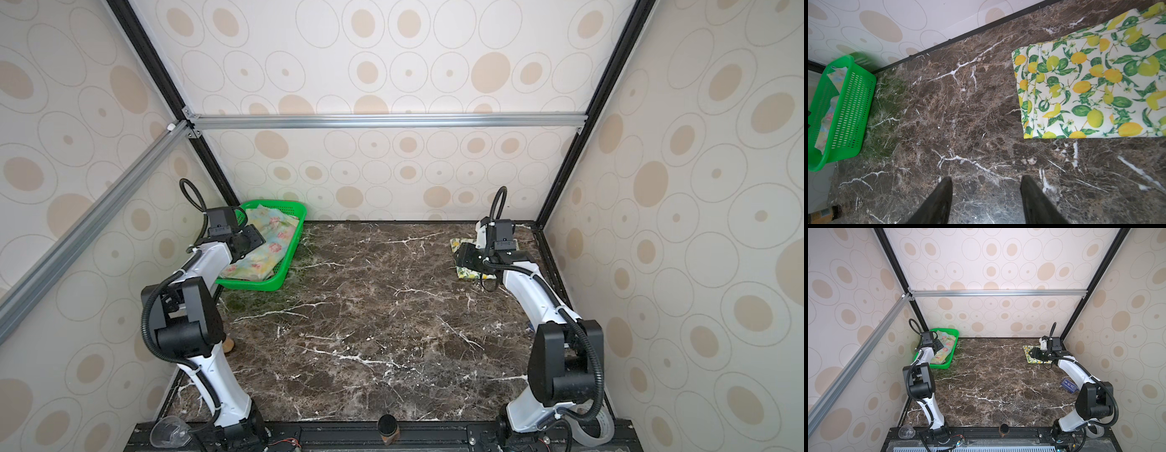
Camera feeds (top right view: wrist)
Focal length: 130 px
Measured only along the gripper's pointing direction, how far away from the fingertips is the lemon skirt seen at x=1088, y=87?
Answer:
Approx. 13.1cm.
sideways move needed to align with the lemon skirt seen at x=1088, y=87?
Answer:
Right: 16.4cm.
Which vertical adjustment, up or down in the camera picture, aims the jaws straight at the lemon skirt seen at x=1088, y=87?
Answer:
Up.
